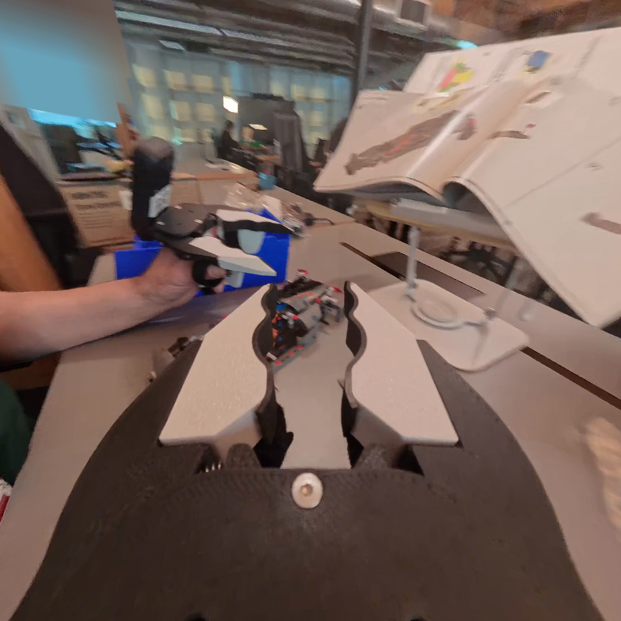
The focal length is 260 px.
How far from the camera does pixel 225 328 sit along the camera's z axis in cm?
9.8

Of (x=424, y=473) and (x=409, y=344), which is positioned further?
(x=409, y=344)

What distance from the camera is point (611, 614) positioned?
0.559ft

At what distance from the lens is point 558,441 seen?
0.882ft

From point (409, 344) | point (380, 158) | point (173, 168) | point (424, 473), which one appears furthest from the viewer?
point (380, 158)

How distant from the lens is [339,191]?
43.8cm

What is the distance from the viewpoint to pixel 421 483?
0.051 meters

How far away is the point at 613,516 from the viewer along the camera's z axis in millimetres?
215

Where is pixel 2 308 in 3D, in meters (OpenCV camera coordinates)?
(-0.375, -0.003, 0.317)

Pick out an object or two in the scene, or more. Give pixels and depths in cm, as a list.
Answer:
- instruction book (487, 141): 30.6 cm
- model (295, 319): 36.1 cm

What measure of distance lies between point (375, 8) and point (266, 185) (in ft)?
16.079

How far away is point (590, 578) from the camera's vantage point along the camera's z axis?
0.605ft

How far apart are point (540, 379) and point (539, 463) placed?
132 millimetres

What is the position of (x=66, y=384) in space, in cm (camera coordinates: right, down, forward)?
(-29.1, 8.8, 31.1)

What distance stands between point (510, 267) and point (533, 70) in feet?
7.349

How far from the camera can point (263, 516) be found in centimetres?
4.6

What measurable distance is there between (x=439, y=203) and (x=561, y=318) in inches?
13.18

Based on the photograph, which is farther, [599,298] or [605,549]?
[599,298]
